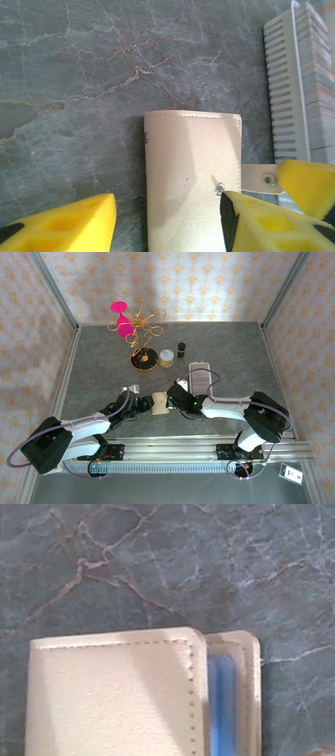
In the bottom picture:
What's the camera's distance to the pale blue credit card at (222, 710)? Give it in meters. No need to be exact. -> about 0.13 meters
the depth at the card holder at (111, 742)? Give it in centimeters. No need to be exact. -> about 13 centimeters
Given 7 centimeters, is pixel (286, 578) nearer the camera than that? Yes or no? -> no
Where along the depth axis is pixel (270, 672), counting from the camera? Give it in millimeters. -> about 143 millimeters
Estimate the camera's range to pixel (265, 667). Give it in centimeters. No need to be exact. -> about 14 centimeters
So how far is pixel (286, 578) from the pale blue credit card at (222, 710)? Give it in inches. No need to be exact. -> about 2 inches
